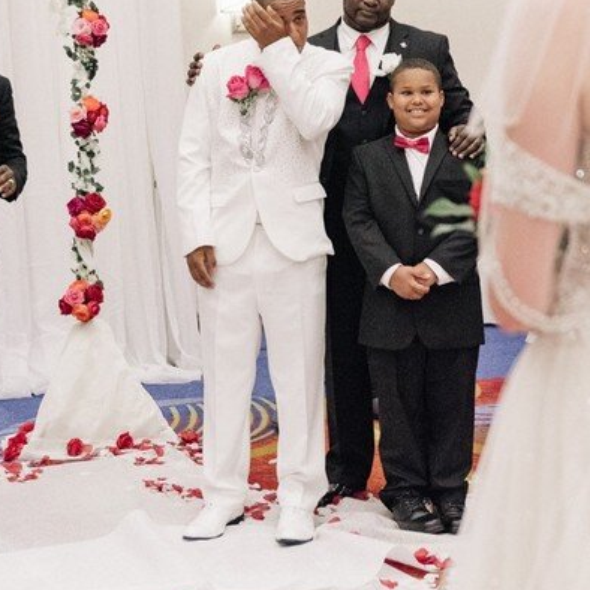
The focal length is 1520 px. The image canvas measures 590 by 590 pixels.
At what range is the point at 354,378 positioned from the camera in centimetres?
523

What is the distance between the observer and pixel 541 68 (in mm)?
1898

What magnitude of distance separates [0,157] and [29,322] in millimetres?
2736

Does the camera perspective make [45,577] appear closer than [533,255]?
No

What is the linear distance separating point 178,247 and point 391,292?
3.17 m

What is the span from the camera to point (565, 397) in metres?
2.08

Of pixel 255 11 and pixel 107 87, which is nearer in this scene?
pixel 255 11

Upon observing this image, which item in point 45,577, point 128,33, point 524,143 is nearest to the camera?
point 524,143

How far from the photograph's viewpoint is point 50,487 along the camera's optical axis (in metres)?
5.69

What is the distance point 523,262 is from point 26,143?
229 inches

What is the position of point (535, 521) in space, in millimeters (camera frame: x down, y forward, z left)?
(309, 2089, -327)

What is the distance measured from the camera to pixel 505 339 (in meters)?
8.96

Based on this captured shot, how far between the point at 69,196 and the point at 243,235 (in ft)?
10.3

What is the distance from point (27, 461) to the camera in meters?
6.11

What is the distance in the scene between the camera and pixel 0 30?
7523mm

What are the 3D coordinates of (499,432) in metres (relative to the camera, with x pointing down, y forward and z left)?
(0.19, 2.17, -0.29)

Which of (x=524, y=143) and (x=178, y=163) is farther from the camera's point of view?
(x=178, y=163)

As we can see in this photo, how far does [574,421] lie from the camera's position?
6.72 ft

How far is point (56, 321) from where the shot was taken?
7.79m

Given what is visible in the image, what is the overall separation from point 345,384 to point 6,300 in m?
2.93

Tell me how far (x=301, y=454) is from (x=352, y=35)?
1.43 meters

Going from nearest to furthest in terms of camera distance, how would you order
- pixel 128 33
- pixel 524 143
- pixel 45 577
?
pixel 524 143 → pixel 45 577 → pixel 128 33

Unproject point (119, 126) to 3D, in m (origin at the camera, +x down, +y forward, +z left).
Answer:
(-0.86, 7.80, 0.90)
